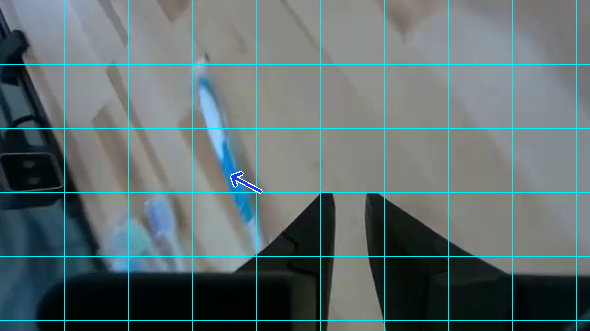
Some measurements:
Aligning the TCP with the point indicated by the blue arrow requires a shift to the left.
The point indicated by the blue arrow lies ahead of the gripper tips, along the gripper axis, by 0.13 metres.
